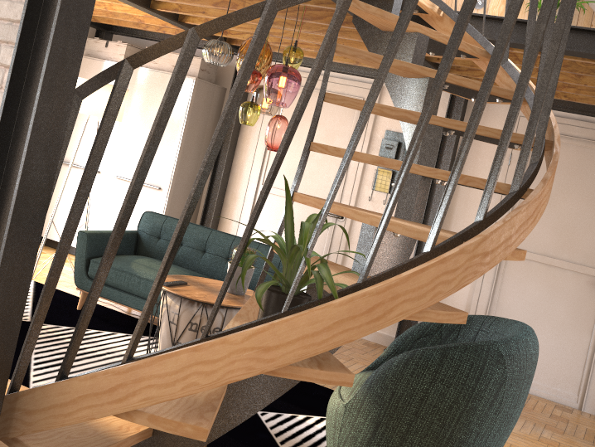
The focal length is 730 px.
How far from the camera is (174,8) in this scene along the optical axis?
18.7 ft

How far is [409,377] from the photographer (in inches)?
123

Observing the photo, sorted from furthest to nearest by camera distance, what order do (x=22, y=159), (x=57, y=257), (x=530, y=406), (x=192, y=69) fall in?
(x=192, y=69), (x=530, y=406), (x=57, y=257), (x=22, y=159)

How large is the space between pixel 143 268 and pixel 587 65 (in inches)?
132

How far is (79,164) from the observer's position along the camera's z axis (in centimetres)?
752

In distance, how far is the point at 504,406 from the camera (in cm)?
314

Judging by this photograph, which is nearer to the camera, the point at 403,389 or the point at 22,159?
the point at 22,159

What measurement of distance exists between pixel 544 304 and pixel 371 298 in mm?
4310

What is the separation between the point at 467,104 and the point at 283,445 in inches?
144

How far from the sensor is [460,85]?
337 centimetres

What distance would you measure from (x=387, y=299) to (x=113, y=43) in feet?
19.6

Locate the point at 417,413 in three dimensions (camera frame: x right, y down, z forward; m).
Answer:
(0.50, 0.79, 3.12)

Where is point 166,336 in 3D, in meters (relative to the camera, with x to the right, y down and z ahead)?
(-0.73, 0.62, 4.19)

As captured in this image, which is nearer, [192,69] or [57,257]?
[57,257]

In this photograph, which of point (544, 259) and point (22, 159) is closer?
point (22, 159)

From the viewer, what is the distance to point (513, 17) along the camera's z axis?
2.38m

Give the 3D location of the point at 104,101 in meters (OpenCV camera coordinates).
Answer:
(-1.55, -0.98, 5.91)

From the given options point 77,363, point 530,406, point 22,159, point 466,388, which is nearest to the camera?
point 22,159

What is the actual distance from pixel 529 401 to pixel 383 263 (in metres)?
3.63

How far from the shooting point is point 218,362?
2186mm

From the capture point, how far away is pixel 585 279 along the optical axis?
19.6 feet

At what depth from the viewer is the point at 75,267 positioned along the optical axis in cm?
562

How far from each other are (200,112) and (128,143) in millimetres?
776
